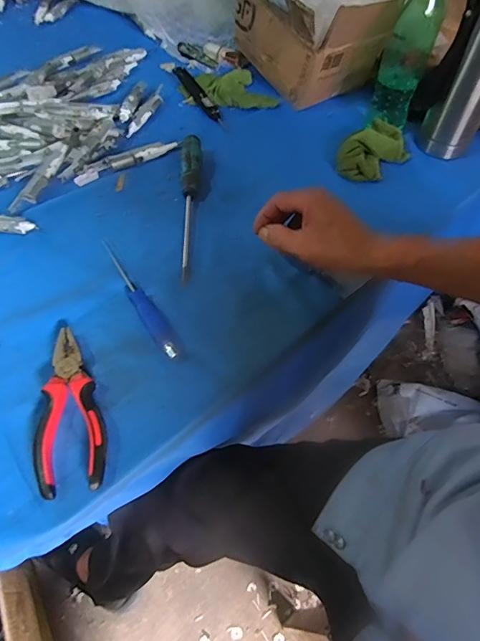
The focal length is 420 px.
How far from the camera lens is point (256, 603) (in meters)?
0.848

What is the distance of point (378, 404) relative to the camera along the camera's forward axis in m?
1.083

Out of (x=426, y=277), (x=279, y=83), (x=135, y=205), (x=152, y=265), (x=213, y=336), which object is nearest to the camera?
(x=426, y=277)

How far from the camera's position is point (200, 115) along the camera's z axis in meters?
0.672

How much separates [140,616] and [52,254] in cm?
73.4

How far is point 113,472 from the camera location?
1.220ft

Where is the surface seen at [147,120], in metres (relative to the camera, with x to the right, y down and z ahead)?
(-0.143, -0.312, 0.658)

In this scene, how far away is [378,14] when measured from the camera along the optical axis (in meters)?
0.577

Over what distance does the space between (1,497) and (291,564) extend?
1.041ft

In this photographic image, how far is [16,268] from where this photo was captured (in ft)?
1.609

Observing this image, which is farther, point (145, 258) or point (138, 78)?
point (138, 78)

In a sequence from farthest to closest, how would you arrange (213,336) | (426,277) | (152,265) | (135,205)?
(135,205) → (152,265) → (213,336) → (426,277)

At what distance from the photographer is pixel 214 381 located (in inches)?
16.97

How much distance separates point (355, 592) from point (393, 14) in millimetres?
732

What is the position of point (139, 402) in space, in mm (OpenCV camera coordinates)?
(-97, 79, 406)

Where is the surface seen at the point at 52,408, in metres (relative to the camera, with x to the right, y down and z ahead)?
(-0.170, 0.079, 0.383)

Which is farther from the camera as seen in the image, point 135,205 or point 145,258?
point 135,205

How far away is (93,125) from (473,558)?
2.217 ft

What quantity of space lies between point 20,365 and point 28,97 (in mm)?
423

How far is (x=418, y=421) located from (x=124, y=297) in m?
0.877

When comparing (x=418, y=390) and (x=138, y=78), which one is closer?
(x=138, y=78)

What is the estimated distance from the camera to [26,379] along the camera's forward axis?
1.360ft

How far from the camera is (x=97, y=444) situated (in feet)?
1.197
